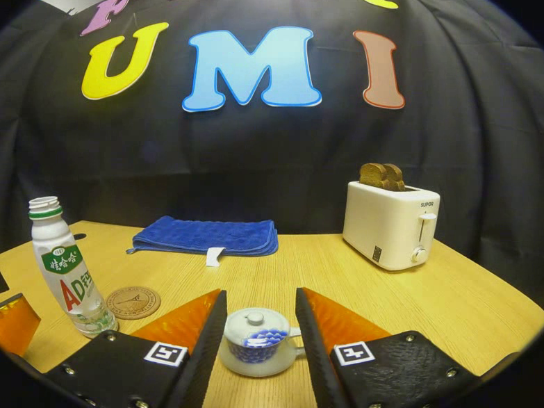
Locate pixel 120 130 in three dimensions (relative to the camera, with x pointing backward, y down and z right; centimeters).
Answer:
(-48.7, -23.6, -42.7)

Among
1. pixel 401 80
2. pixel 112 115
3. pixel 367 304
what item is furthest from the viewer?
pixel 401 80

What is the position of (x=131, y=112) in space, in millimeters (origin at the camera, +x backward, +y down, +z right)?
(-477, -288, -388)

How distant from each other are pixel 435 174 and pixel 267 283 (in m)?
0.607

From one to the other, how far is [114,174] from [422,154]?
93.5 cm

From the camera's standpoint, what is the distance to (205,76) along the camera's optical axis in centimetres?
46.8

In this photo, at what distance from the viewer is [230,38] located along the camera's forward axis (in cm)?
44.8

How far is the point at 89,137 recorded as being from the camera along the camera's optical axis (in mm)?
482

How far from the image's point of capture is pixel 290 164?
546 mm

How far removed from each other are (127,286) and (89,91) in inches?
26.23

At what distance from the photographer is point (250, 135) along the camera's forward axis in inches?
20.46

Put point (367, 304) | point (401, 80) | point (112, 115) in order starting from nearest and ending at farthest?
point (367, 304) < point (112, 115) < point (401, 80)

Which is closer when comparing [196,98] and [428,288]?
[428,288]

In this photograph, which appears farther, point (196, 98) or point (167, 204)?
point (167, 204)

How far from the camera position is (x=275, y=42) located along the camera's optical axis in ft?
1.511

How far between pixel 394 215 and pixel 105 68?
2.873 ft

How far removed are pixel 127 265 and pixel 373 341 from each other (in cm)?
43.3

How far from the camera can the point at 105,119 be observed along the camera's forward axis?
47.1 cm

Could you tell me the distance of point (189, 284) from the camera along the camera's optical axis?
315 mm

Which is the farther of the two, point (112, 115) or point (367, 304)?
point (112, 115)

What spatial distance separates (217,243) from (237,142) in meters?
0.280

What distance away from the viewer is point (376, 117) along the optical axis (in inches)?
20.91

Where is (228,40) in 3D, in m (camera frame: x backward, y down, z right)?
(-0.449, -0.516, -0.110)
